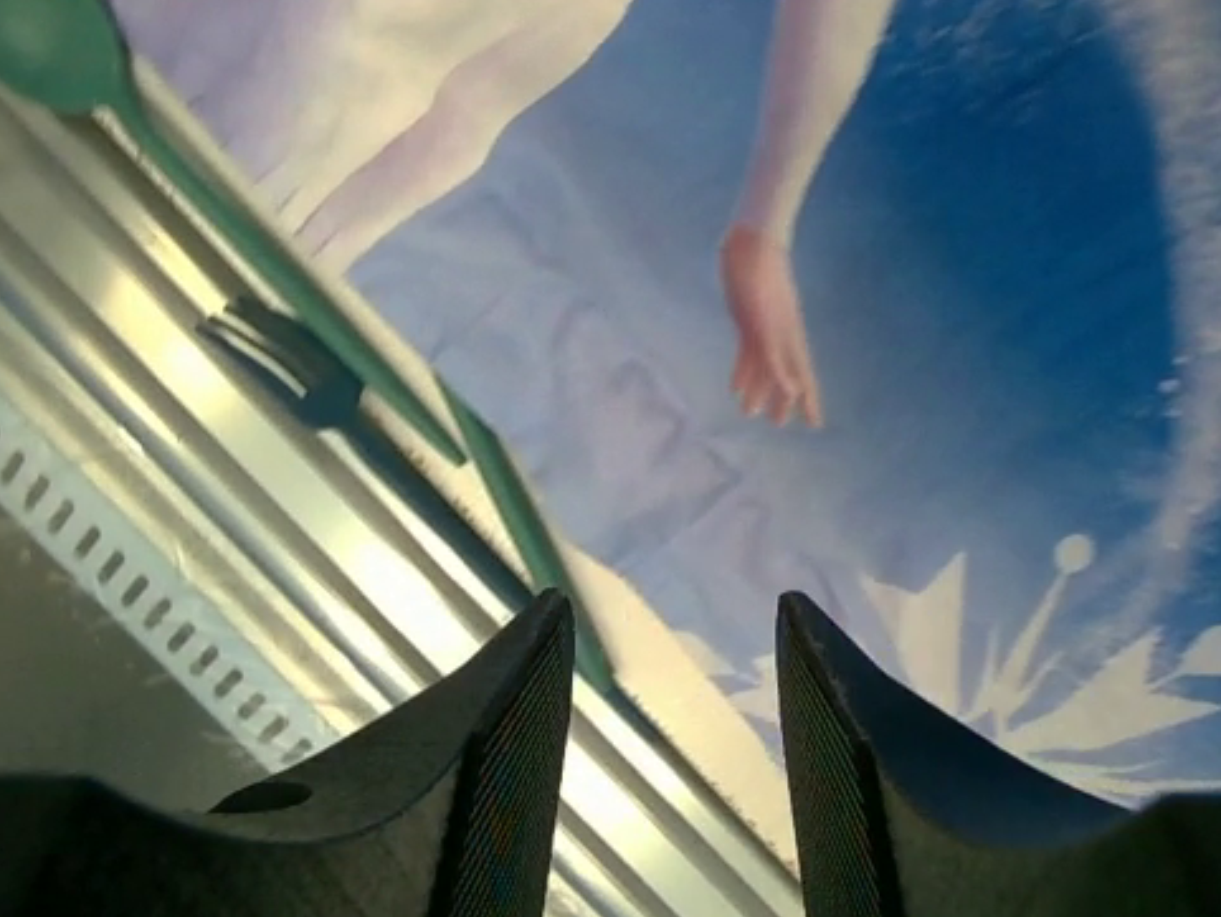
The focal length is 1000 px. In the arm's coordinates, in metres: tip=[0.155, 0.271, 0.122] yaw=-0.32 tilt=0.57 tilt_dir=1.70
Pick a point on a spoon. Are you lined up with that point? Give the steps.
Spoon: pixel (21, 8)
Where the gripper would land: (788, 420)
Offset right in the image ≈ -0.197 m
Offset up in the image ≈ 0.094 m
Image right, in the arm's axes = (cos(yaw), sin(yaw)) = (cos(-0.32), sin(-0.32)) = (0.949, -0.315)
Image up, in the arm's axes = (-sin(yaw), cos(yaw)) = (0.315, 0.949)
Move = offset right × image right + offset up × image up = -0.197 × (0.949, -0.315) + 0.094 × (0.315, 0.949) = (-0.157, 0.151) m
Target = tip + move = (0.155, 0.271) + (-0.157, 0.151) = (-0.002, 0.422) m
Length of the move = √((-0.157)² + 0.151²) = 0.218 m
Lined up (within 0.02 m)? 0.218 ≥ 0.02, so no
